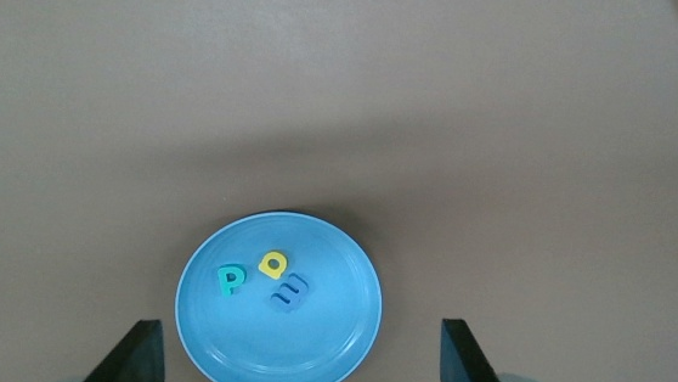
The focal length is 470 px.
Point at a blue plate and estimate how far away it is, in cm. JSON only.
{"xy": [282, 340], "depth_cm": 47.7}
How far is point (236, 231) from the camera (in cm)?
45.0
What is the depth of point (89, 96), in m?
0.426
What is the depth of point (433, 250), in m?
0.480
